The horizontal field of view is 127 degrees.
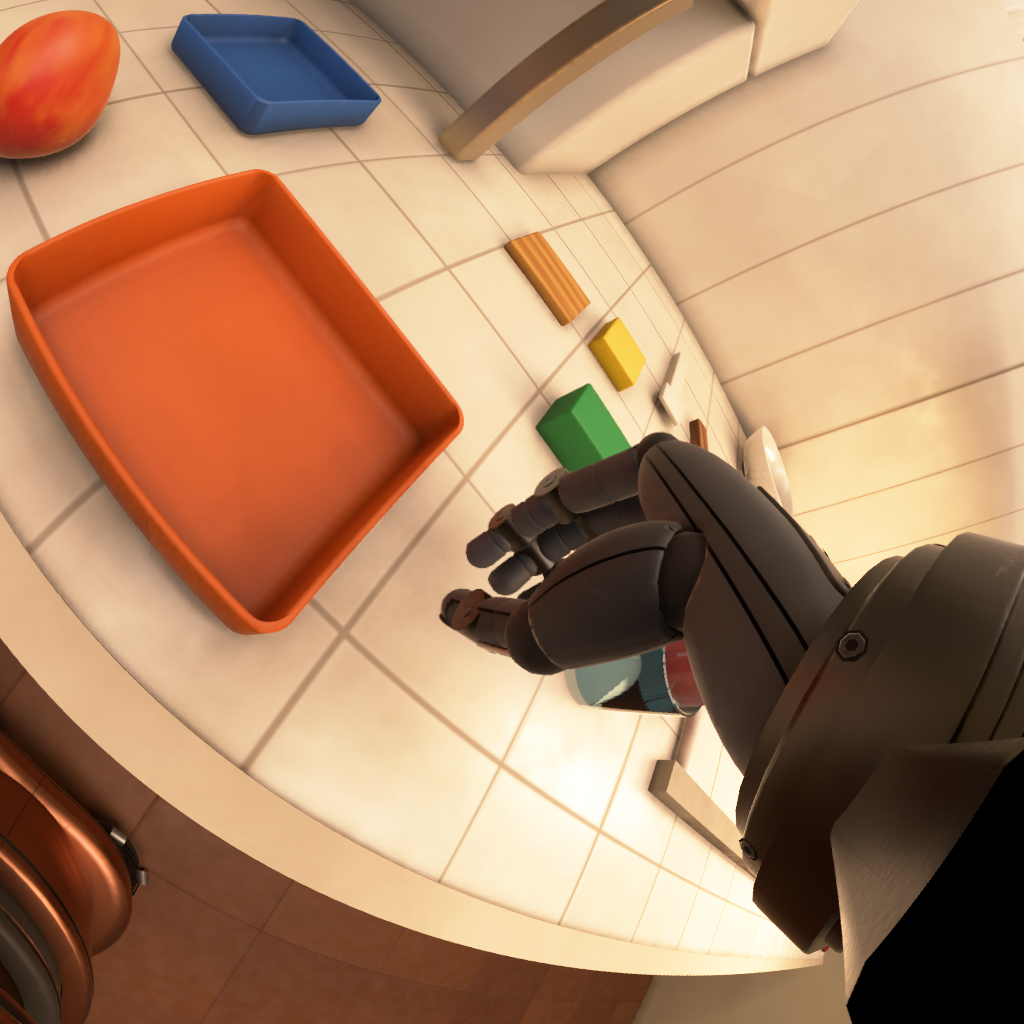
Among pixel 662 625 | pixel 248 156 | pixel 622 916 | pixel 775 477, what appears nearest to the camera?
pixel 662 625

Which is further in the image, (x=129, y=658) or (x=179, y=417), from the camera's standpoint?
(x=179, y=417)

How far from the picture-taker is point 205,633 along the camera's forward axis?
12.5cm

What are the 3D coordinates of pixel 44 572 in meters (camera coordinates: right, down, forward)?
(-0.143, 0.019, 0.089)

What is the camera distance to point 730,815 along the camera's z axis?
333 millimetres

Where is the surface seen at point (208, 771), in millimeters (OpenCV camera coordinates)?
(-96, 82, 107)

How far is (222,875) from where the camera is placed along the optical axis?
657mm

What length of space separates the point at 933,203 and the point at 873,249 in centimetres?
13.0

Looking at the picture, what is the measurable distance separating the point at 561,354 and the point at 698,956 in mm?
562

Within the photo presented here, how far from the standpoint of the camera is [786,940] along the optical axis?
0.491 m

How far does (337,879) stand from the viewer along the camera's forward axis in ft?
0.401

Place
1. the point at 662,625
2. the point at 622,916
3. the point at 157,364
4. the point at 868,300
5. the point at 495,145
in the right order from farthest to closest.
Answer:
the point at 868,300 → the point at 495,145 → the point at 622,916 → the point at 157,364 → the point at 662,625

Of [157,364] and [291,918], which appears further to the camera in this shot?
[291,918]

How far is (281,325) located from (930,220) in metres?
0.772

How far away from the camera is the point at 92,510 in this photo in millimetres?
105

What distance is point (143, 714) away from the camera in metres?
0.099

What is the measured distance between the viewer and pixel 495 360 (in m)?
0.271

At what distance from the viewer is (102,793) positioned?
1.794 feet

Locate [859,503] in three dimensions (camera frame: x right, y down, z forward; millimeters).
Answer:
(638, -16, 682)

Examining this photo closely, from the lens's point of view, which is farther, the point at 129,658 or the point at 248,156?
the point at 248,156

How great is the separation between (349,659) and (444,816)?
8.2 centimetres

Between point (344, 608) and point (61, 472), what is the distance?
0.384ft

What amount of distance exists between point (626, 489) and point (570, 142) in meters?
0.431
